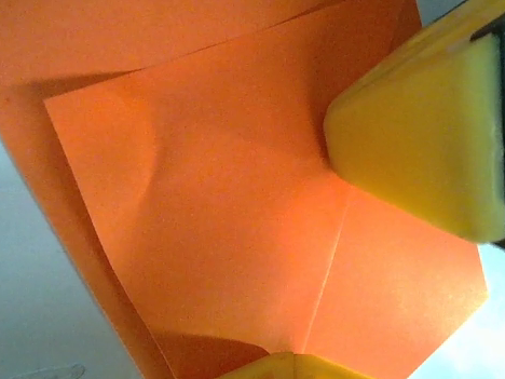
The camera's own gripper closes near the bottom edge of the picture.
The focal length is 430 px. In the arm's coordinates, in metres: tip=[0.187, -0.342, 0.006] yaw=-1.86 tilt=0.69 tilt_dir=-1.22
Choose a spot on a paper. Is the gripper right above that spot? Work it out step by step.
Paper: pixel (236, 242)
Where the gripper would land: (285, 374)
Offset right in the image: about -0.013 m
Offset up in the image: about 0.030 m
Image right, in the arm's axes = (cos(yaw), sin(yaw)) = (cos(-1.86), sin(-1.86)) = (-0.285, -0.958)
Image up, in the arm's axes = (-sin(yaw), cos(yaw)) = (0.958, -0.285)
Move = offset right * image right + offset up * image up = -0.013 * (-0.285, -0.958) + 0.030 * (0.958, -0.285) = (0.032, 0.004) m
Goal = tip + move = (0.187, -0.342) + (0.032, 0.004) = (0.219, -0.338) m
Distance to move = sqrt(0.032^2 + 0.004^2) = 0.032 m
Lined up (within 0.02 m)? 0.032 >= 0.02, so no
